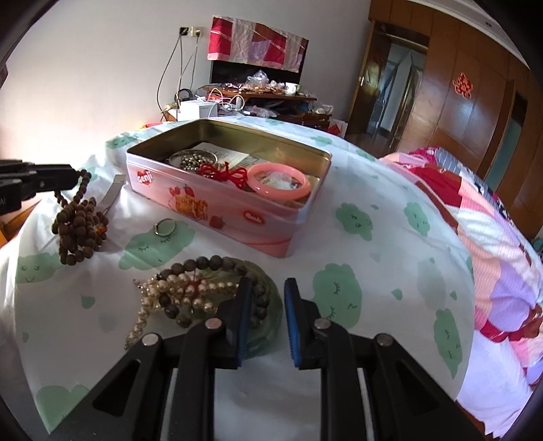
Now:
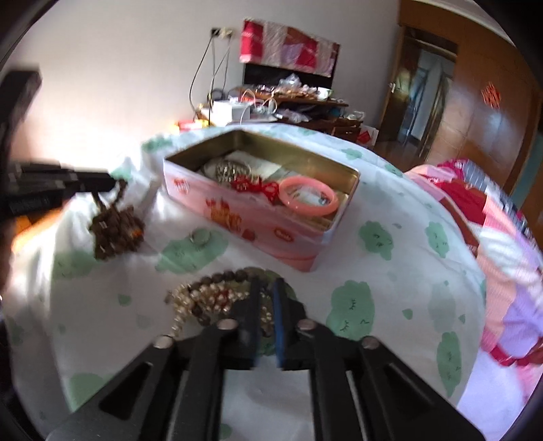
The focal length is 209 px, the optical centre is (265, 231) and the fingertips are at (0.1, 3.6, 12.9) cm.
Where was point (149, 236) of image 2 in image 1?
[112, 233]
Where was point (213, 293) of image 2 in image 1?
[182, 284]
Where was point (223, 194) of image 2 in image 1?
[188, 181]
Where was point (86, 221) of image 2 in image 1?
[50, 223]
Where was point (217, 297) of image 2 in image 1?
[185, 288]
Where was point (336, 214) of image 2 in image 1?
[309, 197]
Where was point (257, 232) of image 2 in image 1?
[225, 218]
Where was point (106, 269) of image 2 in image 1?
[68, 269]
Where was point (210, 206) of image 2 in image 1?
[175, 196]
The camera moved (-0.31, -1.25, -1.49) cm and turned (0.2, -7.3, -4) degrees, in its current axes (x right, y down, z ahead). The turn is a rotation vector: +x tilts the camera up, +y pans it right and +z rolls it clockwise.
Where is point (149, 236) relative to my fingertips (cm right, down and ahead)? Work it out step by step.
Same point in image 1: (112, 233)
Lens distortion: too large to triangulate
Depth ≈ 18.5 cm
Right of the camera ≈ -11.6 cm
Down from the camera ≈ 0.5 cm
Offset = (right, down, depth) - fingertips = (-11.6, 0.5, 18.5) - (0.1, 3.6, 12.9) = (-11.7, -3.1, 5.6) cm
Between the fingers? no
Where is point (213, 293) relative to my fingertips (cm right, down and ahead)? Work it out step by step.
Same point in image 1: (182, 284)
Lens distortion: small
Without the rotation = (182, 284) rotated by (-0.2, 7.3, 4) degrees = (208, 278)
Parallax in y = 278 - 293 = -15 px
Pixels from centre = 278 - 231 = 47 px
Depth = (focal length · move down - pixels from centre · move ahead) / parallax = (209 · (-1.25) - 47 · (-1.49)) / (-15) = (-261.25 - (-70.03)) / (-15) = -191.22 / (-15) = 12.7 cm
Right of the camera ≈ -3.3 cm
Down from the camera ≈ 4.0 cm
Offset = (right, down, depth) - fingertips = (-3.3, 4.0, 12.7) - (0.1, 3.6, 12.9) = (-3.4, 0.4, -0.2) cm
Between the fingers? maybe
